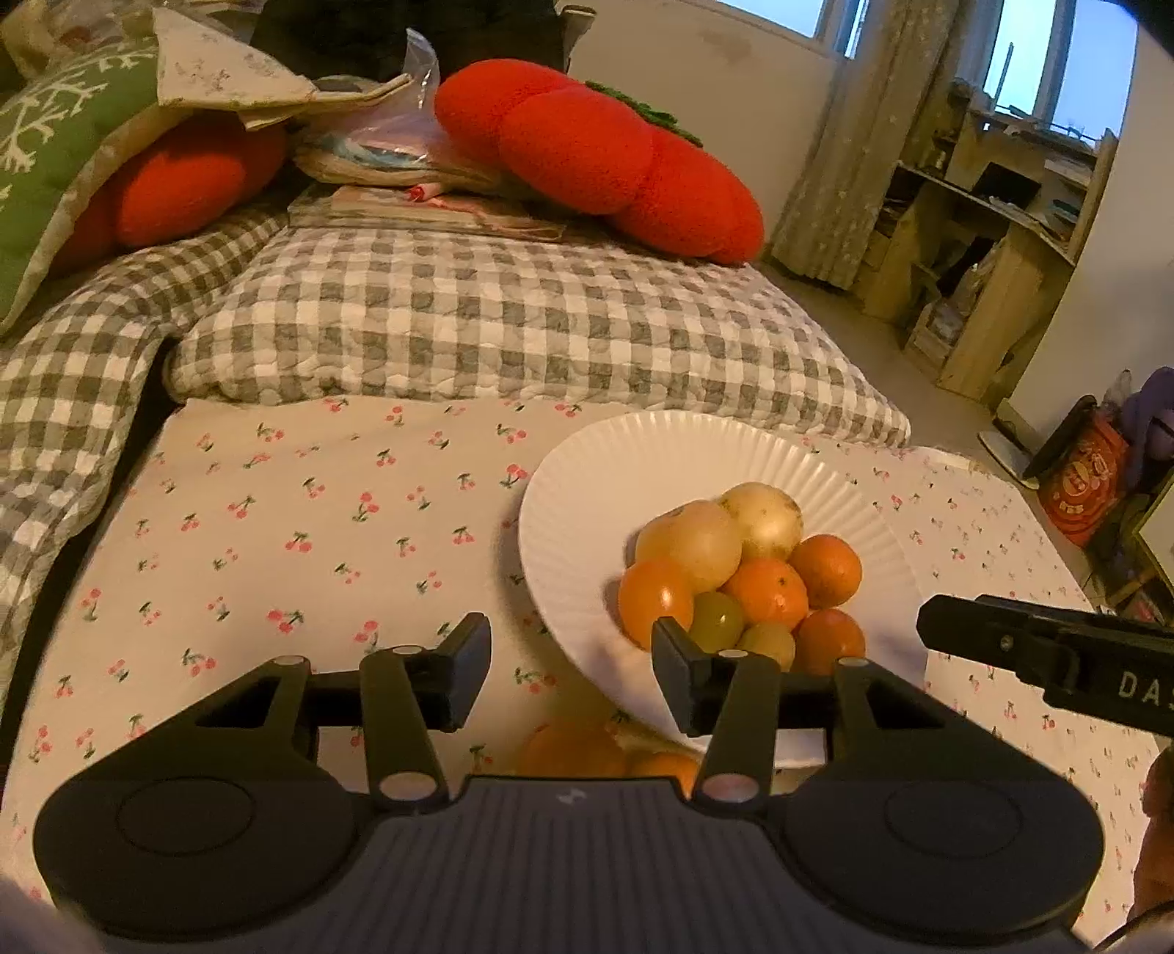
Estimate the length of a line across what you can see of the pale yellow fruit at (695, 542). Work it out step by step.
Real span ≈ 4.3 cm
Opposite edges: (654, 519), (737, 565)
Span in the image = sqrt((737 - 654)^2 + (565 - 519)^2) = 95 px
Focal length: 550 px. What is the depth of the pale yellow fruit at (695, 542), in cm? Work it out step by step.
Distance = focal length * real span / span in the image = 550 * 4.3 / 95 = 24.9 cm
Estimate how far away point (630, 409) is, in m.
0.370
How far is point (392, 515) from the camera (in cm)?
27.2
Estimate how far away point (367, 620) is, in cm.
22.7
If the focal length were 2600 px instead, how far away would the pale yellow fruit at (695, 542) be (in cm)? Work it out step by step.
Distance = focal length * real span / span in the image = 2600 * 4.3 / 95 = 117.7 cm
